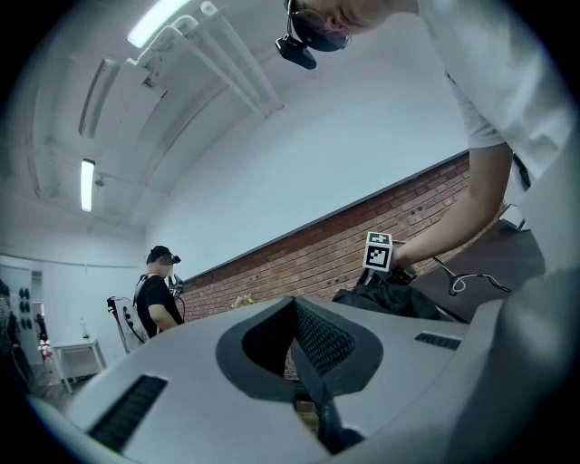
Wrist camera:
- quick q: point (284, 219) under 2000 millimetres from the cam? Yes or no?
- Yes
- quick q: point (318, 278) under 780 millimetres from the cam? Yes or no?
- No
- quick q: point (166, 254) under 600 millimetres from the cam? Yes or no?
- No
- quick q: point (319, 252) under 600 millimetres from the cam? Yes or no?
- No
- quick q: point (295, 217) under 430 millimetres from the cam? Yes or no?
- No
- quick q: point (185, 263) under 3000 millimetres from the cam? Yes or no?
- Yes
